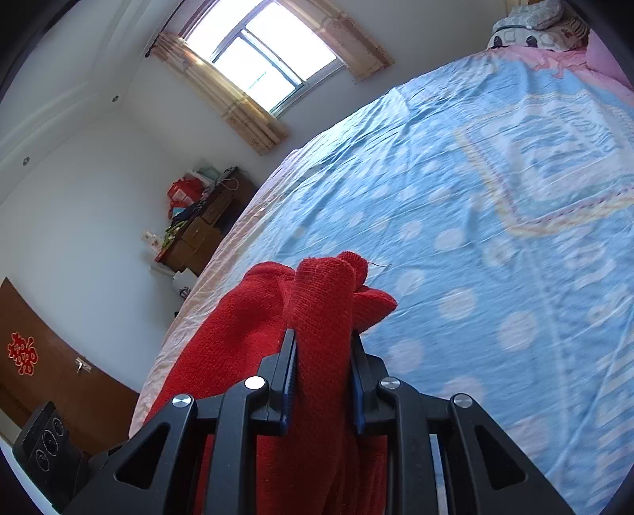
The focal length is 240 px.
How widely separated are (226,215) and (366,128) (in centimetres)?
197.6

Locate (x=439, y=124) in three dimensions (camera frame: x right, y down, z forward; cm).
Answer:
(23.0, -28.3, 36.2)

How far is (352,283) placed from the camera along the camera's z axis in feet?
0.37

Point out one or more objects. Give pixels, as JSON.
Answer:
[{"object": "red garment", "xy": [254, 337]}]

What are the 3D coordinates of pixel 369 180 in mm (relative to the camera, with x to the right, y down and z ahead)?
(88, -161, 398)

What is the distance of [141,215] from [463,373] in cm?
272.6

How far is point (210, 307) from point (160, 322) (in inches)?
71.07

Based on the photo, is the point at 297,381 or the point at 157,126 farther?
the point at 157,126

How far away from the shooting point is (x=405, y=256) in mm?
235

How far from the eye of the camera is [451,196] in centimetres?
23.5

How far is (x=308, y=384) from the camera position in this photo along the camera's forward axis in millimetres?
89

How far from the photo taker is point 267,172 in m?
2.41

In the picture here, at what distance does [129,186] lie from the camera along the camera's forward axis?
6.205ft

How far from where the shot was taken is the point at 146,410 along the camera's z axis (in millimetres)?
437

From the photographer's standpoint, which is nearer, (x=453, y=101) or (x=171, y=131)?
(x=453, y=101)

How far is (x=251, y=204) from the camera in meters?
1.17

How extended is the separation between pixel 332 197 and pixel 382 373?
426 mm

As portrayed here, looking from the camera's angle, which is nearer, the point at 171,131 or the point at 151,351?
the point at 151,351
